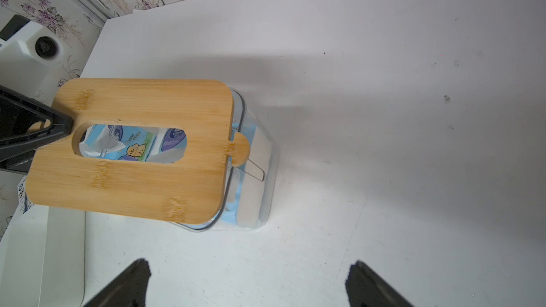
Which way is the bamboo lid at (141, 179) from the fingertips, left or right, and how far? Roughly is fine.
8 cm left
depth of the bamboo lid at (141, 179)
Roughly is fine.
approximately 17 cm
